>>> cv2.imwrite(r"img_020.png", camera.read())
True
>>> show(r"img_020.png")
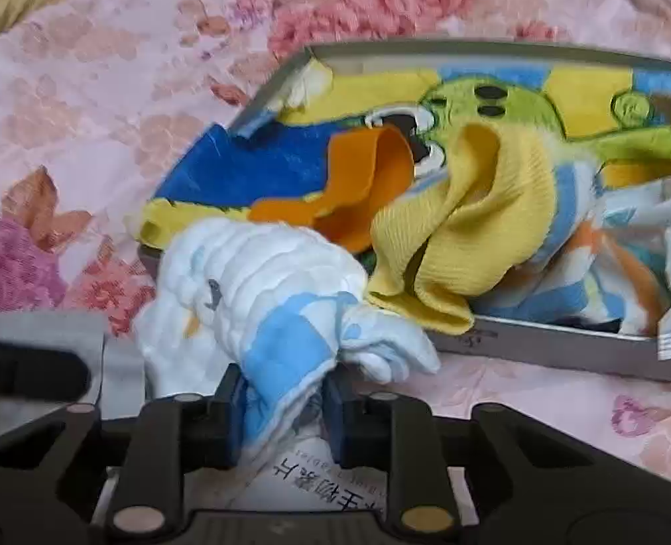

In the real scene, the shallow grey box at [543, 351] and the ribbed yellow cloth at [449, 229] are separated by 0.071 m, point to point.
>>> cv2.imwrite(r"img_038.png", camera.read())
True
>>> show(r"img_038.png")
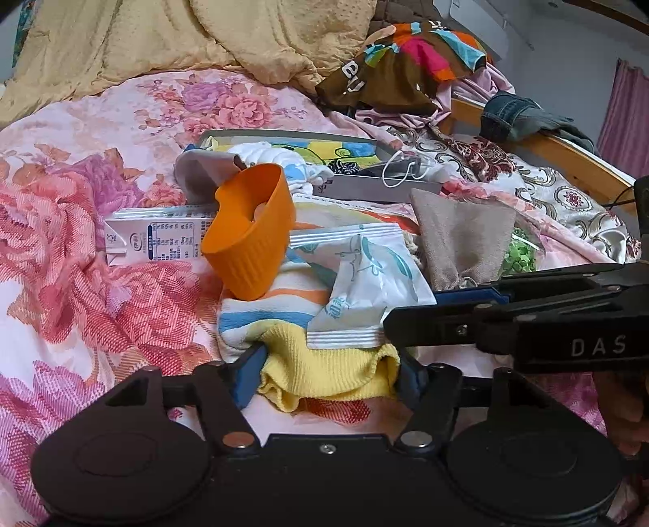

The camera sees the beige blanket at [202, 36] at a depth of 0.608 m.
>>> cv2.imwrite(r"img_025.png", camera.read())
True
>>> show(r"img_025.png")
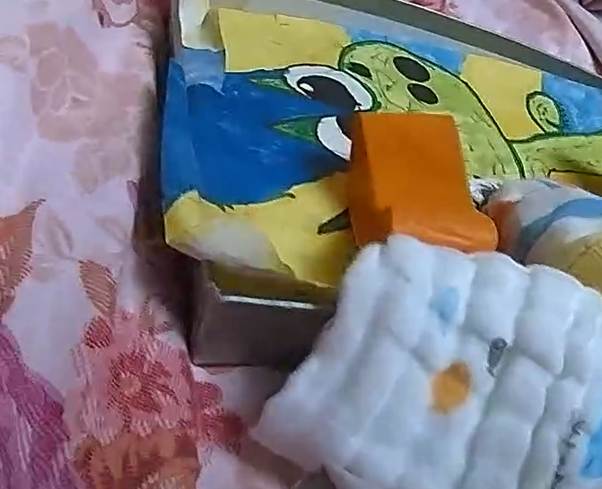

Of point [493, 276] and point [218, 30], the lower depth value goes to point [493, 276].
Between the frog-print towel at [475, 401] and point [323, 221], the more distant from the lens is point [323, 221].
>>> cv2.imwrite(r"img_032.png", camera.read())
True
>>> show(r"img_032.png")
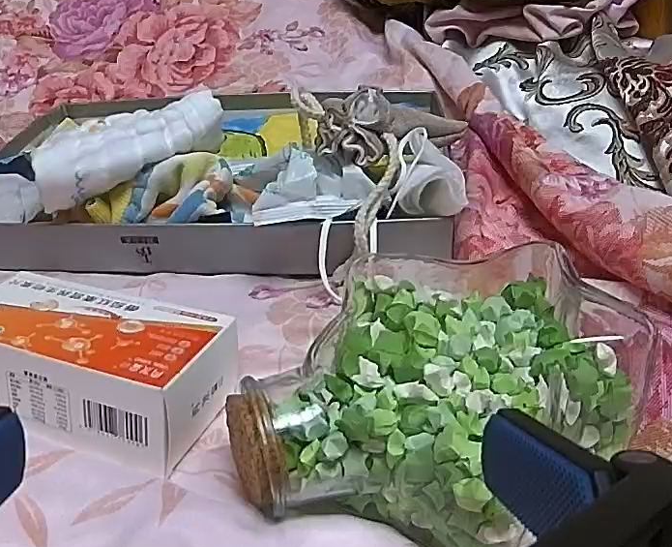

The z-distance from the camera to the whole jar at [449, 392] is 0.267 m.
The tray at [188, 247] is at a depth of 0.413 m.
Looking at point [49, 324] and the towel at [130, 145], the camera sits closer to point [49, 324].
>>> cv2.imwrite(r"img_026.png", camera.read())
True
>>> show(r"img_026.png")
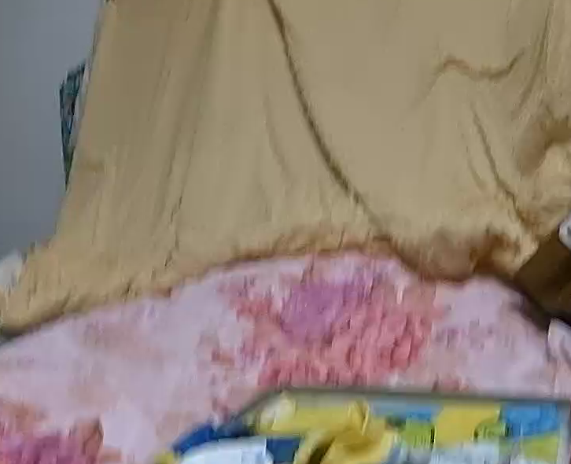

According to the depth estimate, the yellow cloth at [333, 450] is 0.384 m from the camera.
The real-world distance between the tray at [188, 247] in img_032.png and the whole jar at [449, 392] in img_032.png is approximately 0.204 m.
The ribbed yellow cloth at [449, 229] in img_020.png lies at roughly 0.149 m from the camera.
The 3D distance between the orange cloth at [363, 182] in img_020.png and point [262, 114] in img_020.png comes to 0.133 m.
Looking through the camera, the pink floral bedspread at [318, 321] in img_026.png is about 0.847 m away.
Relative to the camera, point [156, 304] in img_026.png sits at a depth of 0.940 m.
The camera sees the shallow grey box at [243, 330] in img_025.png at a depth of 0.205 m.
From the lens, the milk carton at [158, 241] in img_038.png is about 0.201 m away.
